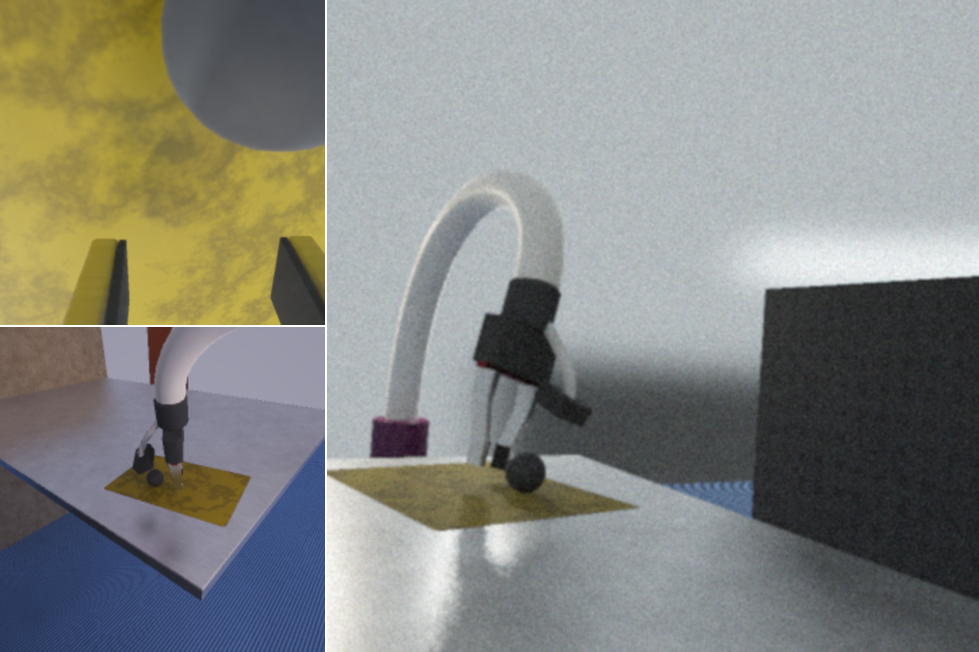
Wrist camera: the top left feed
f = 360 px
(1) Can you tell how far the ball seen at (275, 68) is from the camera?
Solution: 4.6 centimetres.
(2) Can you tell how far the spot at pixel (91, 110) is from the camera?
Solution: 8.4 centimetres.
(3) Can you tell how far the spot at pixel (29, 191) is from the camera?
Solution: 9.0 centimetres.
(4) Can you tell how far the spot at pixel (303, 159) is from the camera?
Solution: 10.7 centimetres.
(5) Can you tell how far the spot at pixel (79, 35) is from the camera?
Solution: 7.6 centimetres.
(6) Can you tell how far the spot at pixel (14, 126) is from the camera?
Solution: 8.1 centimetres.
